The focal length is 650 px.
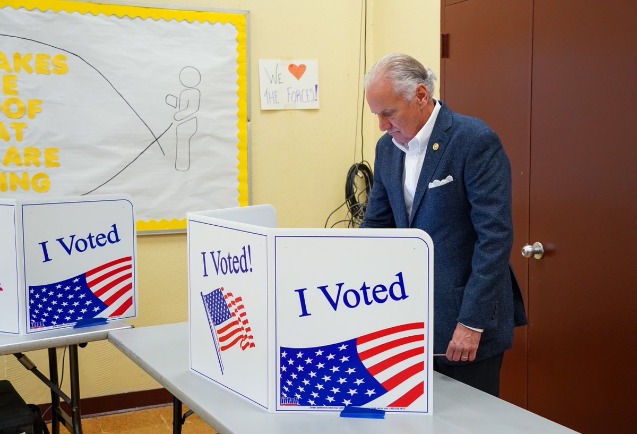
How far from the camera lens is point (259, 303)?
134 centimetres

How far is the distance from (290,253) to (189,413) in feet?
2.24

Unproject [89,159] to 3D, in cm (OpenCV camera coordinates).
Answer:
(-109, -27, 313)

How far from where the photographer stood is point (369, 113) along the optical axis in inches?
148

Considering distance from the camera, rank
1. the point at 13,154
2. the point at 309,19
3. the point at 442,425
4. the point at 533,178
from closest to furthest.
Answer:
the point at 442,425, the point at 533,178, the point at 13,154, the point at 309,19

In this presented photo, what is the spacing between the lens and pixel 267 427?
50.3 inches

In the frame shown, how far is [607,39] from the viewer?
6.82 feet

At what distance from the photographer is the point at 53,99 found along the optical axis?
9.96 ft

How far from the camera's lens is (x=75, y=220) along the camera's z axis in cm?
202

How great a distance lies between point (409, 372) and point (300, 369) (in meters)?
0.22

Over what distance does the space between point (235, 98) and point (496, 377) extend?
220cm

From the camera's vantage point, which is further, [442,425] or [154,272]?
[154,272]

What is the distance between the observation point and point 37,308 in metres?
1.97

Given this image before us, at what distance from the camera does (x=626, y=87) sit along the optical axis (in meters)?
2.02

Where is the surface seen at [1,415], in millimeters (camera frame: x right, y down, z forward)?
(-954, 597, 1967)

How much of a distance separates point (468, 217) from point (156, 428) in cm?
211

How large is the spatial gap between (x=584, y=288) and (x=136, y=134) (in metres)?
2.15

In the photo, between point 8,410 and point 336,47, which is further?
point 336,47

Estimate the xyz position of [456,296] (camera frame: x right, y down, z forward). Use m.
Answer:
(0.34, 0.20, 1.62)

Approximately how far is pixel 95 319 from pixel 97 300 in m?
0.06

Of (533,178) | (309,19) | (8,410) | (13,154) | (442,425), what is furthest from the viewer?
(309,19)

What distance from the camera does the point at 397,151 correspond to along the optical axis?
5.86ft

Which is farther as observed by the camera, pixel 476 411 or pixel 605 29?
pixel 605 29
